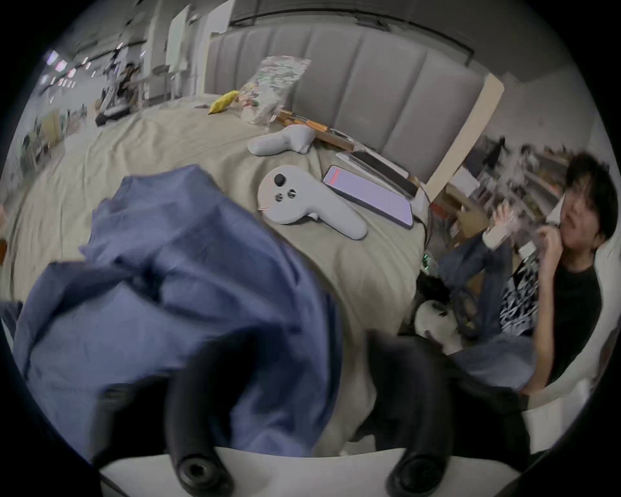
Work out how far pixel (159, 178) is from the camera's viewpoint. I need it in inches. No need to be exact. 7 in.
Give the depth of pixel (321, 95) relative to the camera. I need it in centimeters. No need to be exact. 41 cm.
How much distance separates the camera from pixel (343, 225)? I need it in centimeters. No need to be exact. 20 cm.
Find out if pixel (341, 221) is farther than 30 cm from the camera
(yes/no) No.
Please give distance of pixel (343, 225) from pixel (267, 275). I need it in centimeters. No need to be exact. 10 cm.
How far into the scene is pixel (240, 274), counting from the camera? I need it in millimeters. 128 mm.
